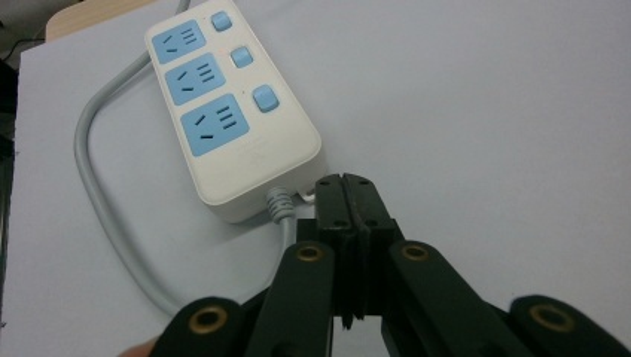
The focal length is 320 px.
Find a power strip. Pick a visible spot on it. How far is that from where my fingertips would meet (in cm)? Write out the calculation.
Where the fingertips would meet: pixel (343, 200), depth ≈ 11.4 cm
Power strip: pixel (231, 112), depth ≈ 18.6 cm
Ahead = object depth − fingertip depth = 18.6 − 11.4 = 7.2 cm
Right of the fingertips ≈ -5.8 cm
Down from the fingertips ≈ -4.6 cm
Distance = √(ahead² + right² + down²) = √(7.2² + (-5.8)² + (-4.6)²) = 10.3 cm
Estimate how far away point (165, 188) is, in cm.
20.4
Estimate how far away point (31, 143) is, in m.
0.241
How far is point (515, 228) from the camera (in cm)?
16.4
